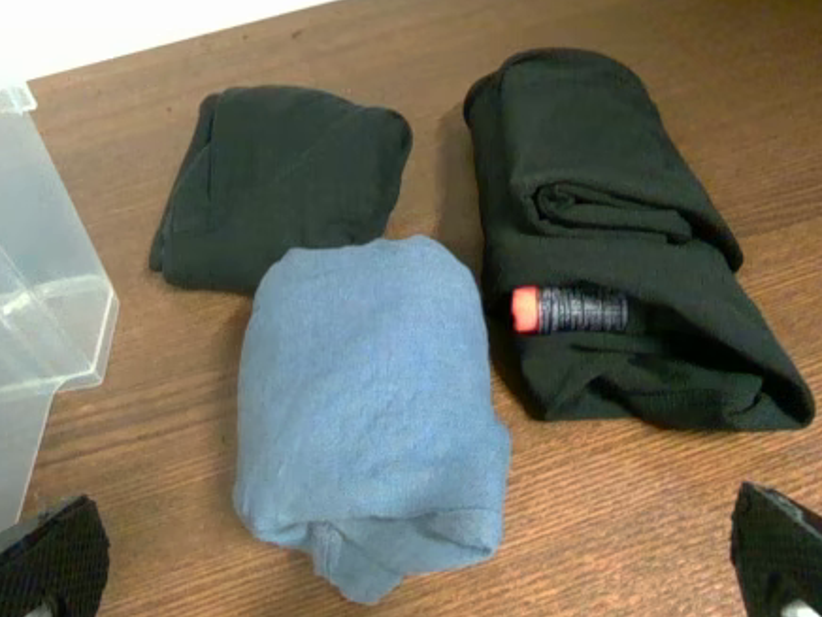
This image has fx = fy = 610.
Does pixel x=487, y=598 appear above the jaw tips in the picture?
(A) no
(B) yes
A
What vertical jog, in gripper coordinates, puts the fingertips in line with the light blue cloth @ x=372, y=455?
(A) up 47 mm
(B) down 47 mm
B
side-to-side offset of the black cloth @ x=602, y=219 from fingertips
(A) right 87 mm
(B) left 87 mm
A
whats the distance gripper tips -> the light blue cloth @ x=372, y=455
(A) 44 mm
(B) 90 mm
B
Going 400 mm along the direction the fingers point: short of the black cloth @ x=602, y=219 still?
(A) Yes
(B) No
B
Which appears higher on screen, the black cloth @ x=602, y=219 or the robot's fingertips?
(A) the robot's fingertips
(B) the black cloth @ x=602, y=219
B
